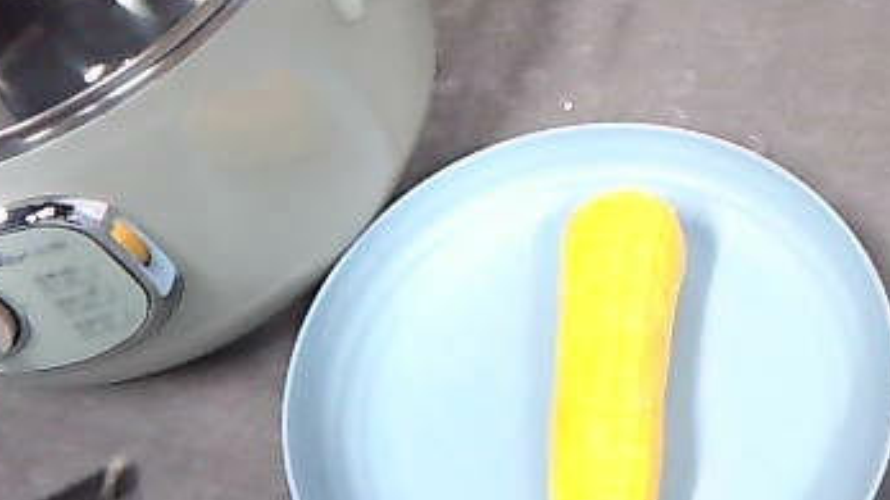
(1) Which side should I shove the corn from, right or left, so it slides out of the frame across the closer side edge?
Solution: left
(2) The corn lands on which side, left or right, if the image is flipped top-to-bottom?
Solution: right
